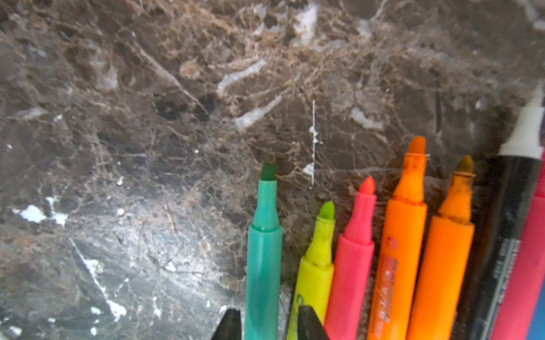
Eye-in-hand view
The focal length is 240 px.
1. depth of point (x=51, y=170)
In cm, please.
10.9
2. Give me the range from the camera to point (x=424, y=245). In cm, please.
11.6
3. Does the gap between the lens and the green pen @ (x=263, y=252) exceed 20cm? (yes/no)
no
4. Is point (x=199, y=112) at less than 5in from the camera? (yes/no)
yes
